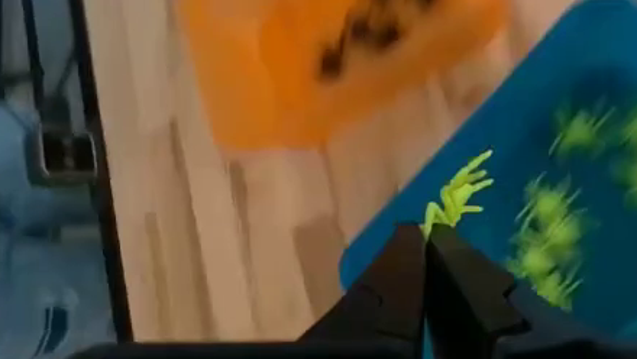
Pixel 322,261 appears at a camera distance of 322 mm.
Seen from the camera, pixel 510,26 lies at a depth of 258 mm.
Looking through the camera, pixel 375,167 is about 302 mm away.
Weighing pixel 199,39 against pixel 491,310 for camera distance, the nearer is pixel 491,310.
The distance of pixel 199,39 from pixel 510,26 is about 200 mm.
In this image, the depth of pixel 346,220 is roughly 313 mm.
